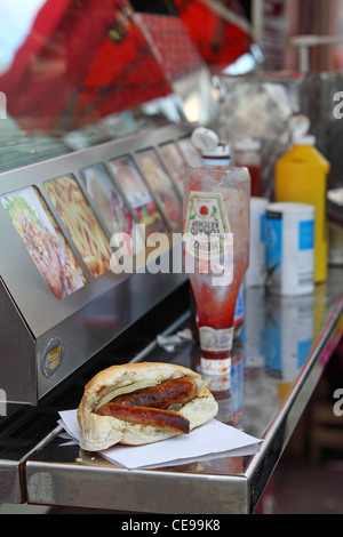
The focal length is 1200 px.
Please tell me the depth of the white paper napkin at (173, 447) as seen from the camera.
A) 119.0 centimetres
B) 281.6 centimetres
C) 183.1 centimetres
A
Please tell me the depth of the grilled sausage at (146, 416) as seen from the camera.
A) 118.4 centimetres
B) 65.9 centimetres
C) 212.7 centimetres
A
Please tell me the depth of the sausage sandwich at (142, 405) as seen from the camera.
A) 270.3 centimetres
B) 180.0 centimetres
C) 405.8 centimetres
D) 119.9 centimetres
D
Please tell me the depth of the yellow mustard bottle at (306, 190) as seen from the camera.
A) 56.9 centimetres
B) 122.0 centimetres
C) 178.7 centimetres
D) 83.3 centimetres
C
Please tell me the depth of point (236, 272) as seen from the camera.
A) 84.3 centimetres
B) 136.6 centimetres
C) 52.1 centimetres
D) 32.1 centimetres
B
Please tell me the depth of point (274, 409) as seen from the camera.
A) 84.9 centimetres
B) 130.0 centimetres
B
